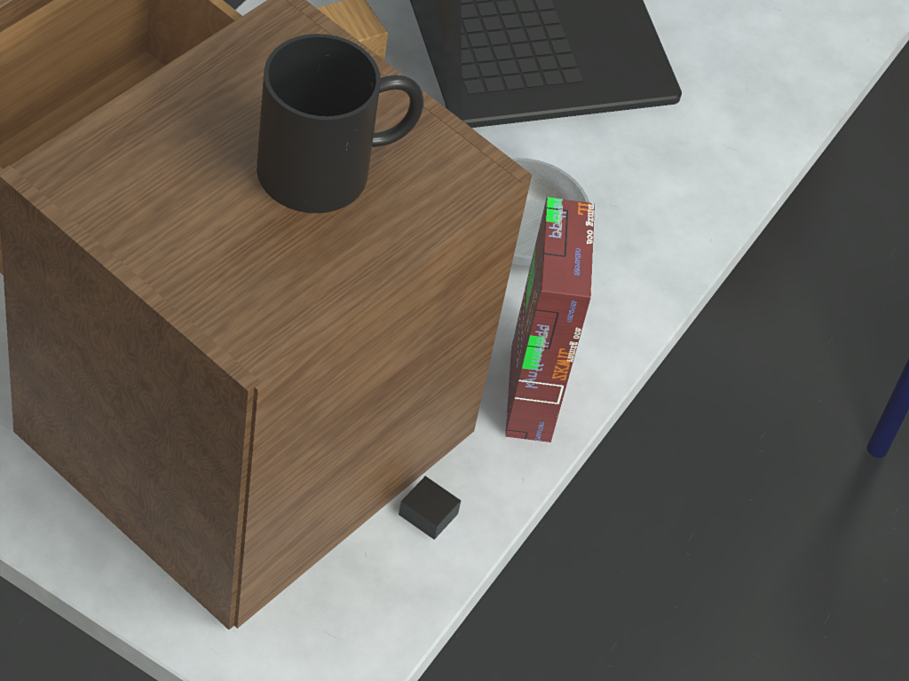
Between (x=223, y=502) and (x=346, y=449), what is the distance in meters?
0.11

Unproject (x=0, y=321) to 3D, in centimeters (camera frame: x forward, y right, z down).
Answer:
(185.7, -37.5, -1.6)

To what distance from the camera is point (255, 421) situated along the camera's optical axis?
4.889 feet

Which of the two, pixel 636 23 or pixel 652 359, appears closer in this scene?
pixel 652 359

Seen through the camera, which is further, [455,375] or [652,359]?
[652,359]

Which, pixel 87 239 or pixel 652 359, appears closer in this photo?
pixel 87 239

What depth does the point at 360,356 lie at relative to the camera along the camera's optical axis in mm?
1560

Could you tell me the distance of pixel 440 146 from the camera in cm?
160.7

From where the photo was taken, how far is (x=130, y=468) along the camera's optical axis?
166.8cm

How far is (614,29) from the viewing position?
6.987ft

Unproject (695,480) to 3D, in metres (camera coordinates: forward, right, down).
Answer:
(2.910, 0.312, 0.181)

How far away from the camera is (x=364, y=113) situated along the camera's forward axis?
149.3cm

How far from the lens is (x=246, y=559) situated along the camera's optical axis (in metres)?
1.64

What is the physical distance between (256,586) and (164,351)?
0.825ft

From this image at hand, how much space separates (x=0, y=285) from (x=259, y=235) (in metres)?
0.42

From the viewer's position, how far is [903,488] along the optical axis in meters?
2.94

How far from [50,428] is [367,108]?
0.42 meters
